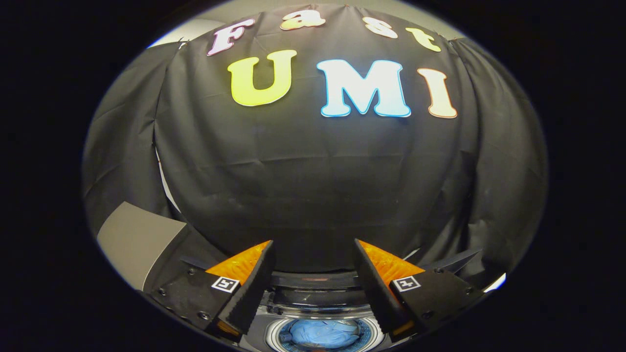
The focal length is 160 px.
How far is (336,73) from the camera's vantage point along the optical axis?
0.463m

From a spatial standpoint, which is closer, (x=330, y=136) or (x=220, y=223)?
(x=330, y=136)

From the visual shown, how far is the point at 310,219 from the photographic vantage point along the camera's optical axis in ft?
2.418

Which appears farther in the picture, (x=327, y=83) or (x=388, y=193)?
(x=388, y=193)

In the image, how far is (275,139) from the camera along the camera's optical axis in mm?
599

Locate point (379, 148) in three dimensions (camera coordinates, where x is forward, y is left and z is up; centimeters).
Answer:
(57.4, -23.7, 15.2)

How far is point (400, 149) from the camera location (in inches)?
22.26

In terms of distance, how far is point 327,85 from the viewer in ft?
1.611

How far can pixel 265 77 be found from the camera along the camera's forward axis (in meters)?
0.502

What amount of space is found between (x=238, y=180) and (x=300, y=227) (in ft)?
1.275

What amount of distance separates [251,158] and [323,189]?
0.344 m

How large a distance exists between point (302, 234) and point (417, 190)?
613 mm

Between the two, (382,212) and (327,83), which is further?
(382,212)

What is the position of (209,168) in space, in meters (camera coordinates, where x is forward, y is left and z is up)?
(0.628, 0.513, 0.078)

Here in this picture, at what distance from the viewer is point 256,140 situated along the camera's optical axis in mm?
602

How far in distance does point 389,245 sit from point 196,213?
1114 millimetres

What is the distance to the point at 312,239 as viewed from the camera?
31.05 inches

